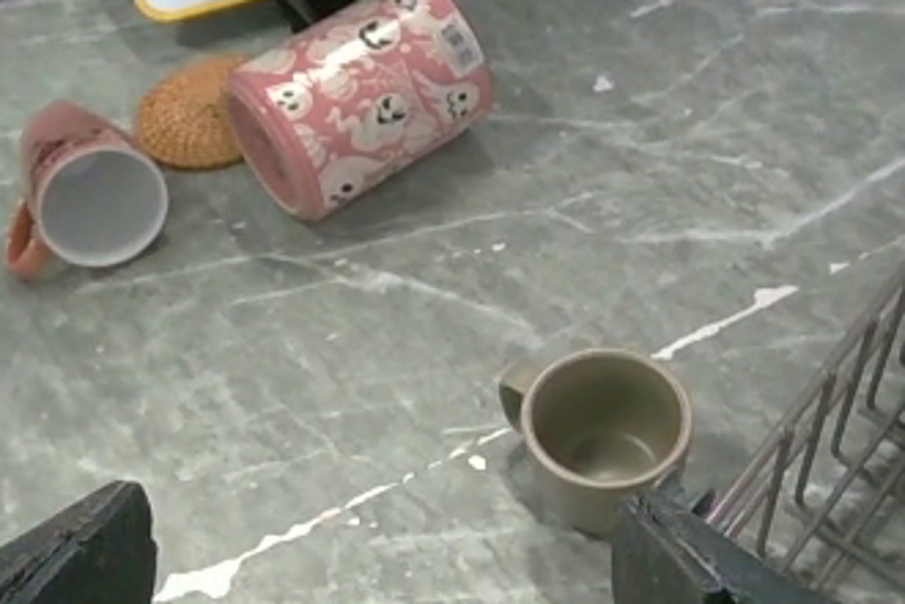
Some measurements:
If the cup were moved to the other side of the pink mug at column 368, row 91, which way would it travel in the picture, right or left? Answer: right
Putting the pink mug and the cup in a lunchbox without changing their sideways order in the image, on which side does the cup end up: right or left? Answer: left
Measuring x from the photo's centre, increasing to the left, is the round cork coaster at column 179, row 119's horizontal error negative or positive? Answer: positive
